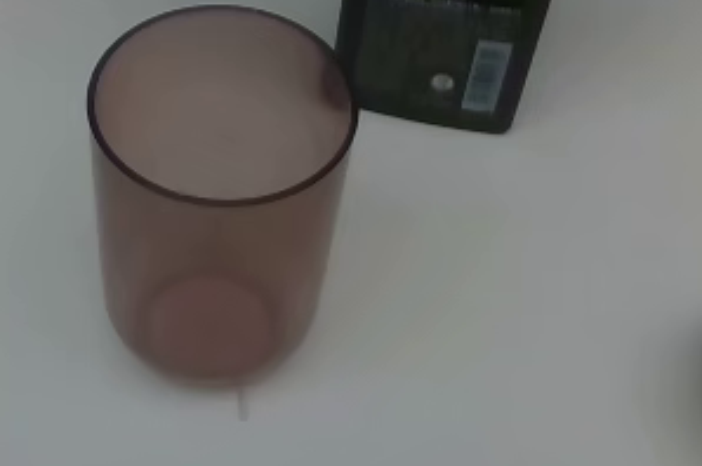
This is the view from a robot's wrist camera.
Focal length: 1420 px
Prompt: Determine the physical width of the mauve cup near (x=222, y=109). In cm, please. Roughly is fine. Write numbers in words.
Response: Six centimetres

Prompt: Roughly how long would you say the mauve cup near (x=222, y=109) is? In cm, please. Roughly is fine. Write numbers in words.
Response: Eleven centimetres

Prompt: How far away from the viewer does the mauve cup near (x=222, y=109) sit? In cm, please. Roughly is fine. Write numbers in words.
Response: Thirty-nine centimetres

